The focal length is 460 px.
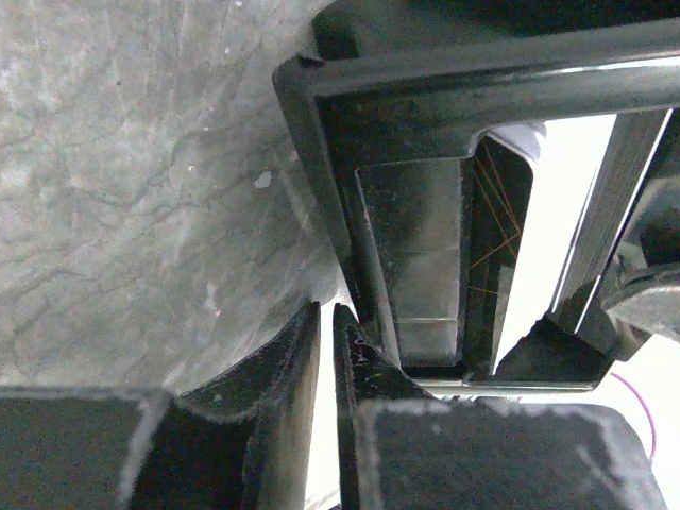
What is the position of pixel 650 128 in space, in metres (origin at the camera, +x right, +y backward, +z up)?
(0.056, -0.082, 0.023)

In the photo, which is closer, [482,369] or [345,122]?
[345,122]

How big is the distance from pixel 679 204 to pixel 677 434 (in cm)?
72.6

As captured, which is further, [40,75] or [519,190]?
[519,190]

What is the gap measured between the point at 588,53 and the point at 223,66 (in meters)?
0.061

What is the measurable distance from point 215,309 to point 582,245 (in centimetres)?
9.1

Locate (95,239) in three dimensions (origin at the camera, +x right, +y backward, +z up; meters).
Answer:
(-0.045, -0.084, 0.003)

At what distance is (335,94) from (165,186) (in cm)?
3.9

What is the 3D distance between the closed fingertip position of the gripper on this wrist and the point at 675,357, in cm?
65.6

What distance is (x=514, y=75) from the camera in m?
0.066

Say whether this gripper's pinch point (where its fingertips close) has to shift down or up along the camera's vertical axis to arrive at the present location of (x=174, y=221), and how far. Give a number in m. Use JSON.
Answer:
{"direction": "up", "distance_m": 0.025}

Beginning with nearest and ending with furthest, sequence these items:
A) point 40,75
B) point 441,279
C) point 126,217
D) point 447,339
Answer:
point 40,75
point 126,217
point 441,279
point 447,339

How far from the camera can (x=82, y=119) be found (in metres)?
0.073

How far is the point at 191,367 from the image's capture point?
0.403 feet

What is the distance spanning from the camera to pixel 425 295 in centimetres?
11.5

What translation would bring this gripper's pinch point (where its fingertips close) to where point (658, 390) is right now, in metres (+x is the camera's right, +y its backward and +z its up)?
(0.455, -0.488, -0.173)

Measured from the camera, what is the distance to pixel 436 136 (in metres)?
0.076

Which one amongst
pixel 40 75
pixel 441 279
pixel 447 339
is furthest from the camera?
pixel 447 339

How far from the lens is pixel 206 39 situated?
8.0cm

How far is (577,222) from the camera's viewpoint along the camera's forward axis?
0.329 feet

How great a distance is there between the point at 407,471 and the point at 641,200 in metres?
0.091

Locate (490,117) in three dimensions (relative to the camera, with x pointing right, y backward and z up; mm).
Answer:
(24, -72, 22)

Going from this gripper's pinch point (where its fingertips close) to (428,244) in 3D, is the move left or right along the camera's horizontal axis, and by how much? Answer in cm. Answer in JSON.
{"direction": "right", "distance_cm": 2.5}

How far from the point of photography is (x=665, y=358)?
0.615 meters

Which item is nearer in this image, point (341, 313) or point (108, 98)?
point (108, 98)

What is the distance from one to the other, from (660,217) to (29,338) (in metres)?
0.132

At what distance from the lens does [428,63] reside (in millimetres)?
69
